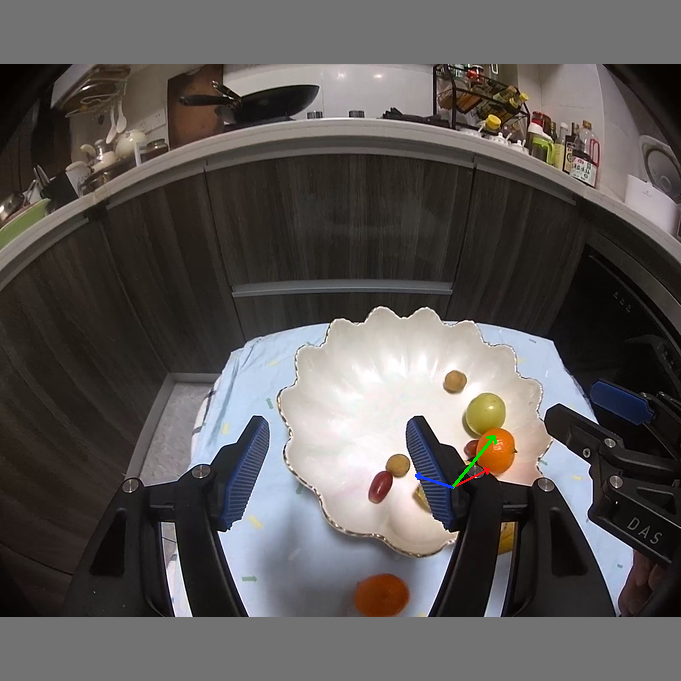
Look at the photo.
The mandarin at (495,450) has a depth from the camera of 20.4 cm.
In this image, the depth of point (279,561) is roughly 17.8 cm.
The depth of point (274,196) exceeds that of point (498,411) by 23.3 cm.
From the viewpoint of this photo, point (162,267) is 56.8 cm away.
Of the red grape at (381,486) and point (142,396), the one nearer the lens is the red grape at (381,486).
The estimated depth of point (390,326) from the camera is 33.1 cm.
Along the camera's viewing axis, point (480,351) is 30.3 cm out.
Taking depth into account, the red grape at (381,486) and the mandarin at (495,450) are 11.5 cm apart.
